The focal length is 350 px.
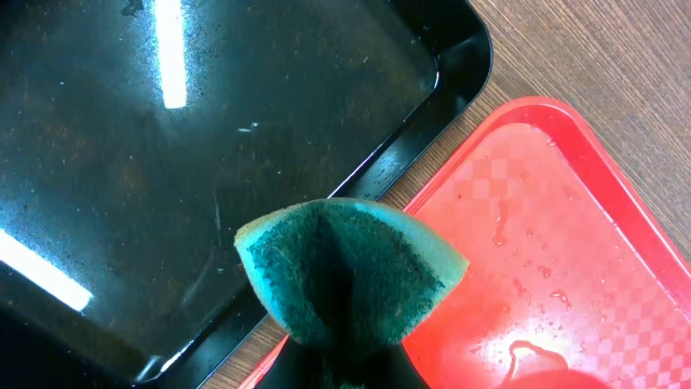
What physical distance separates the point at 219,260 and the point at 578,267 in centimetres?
23.9

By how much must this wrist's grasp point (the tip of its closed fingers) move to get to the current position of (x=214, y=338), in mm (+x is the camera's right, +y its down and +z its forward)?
(-70, 43, 91)

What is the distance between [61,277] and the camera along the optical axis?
17.5cm

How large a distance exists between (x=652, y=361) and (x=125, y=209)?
15.21 inches

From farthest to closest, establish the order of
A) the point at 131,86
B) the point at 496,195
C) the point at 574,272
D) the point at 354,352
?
the point at 574,272 → the point at 496,195 → the point at 131,86 → the point at 354,352

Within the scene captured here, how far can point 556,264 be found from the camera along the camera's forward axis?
240 mm

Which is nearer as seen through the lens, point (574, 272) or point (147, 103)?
point (147, 103)

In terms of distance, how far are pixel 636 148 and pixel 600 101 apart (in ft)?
0.154

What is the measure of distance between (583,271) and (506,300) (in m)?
0.063

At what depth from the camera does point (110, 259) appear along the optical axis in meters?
0.179

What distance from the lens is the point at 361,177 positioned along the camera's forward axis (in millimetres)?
199

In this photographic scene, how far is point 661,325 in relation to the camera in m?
0.269

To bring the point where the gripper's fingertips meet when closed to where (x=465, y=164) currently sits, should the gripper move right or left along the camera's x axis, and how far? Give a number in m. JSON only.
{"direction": "right", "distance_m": 0.074}

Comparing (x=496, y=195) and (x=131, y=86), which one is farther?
(x=496, y=195)

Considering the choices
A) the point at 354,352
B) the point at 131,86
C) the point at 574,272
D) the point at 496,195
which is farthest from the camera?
the point at 574,272

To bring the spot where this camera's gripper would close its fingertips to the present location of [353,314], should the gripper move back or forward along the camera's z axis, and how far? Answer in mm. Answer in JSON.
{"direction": "back", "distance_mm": 26}

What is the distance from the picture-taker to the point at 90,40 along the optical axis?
165 millimetres

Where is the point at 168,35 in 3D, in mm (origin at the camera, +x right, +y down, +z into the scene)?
(-88, -79, 172)

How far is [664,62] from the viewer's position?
239mm

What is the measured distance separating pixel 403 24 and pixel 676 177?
0.235 m

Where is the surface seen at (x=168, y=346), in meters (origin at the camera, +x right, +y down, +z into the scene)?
(-0.098, 0.083, 0.192)

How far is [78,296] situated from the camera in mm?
178

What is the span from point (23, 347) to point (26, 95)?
12.1 cm

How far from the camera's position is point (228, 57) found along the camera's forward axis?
0.179m

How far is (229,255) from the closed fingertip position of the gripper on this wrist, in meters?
0.116

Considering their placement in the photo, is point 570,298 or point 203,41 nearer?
point 203,41

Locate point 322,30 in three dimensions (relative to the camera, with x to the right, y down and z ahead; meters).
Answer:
(-0.013, -0.088, 0.187)
